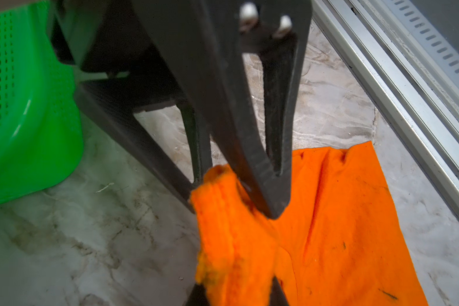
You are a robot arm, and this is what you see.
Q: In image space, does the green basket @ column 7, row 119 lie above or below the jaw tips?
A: above
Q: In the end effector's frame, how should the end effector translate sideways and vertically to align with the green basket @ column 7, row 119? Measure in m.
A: left by 0.140m / up by 0.049m
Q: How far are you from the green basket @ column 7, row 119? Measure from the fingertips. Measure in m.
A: 0.157m
